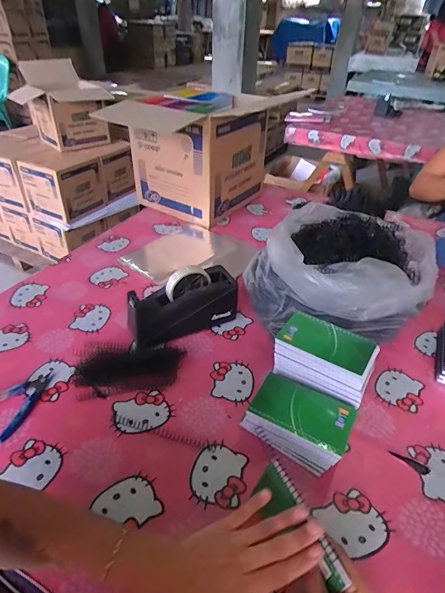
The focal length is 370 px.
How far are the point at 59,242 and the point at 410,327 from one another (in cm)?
201.1

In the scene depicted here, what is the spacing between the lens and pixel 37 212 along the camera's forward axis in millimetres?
2168

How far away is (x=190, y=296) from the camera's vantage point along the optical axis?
67.2 cm

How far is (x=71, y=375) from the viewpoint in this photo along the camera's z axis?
2.009ft

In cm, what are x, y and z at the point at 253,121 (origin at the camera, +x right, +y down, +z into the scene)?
(8.7, -49.2, 102.9)

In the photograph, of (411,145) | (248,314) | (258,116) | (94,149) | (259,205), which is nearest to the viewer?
(248,314)

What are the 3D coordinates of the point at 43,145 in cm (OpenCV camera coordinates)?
(-113.9, -96.5, 233.6)

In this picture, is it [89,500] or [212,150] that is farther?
[212,150]

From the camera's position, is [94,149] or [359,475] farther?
[94,149]

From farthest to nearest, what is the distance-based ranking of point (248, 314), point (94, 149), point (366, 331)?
point (94, 149), point (248, 314), point (366, 331)

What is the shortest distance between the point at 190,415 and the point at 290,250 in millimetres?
305

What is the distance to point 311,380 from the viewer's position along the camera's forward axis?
1.766 feet

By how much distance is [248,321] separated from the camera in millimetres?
743

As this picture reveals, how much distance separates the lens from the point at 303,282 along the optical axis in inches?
23.34

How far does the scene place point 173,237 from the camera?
105.2cm

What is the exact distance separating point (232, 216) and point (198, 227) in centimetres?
11.7

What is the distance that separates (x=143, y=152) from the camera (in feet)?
3.535

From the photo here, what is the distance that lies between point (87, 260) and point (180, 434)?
557 mm

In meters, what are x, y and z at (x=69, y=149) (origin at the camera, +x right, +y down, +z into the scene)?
(-0.932, -0.895, 2.233)

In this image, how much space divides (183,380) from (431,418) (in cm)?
39.5

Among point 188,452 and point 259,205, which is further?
point 259,205

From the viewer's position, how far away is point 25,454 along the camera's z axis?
0.509 meters

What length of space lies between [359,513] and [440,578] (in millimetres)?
97
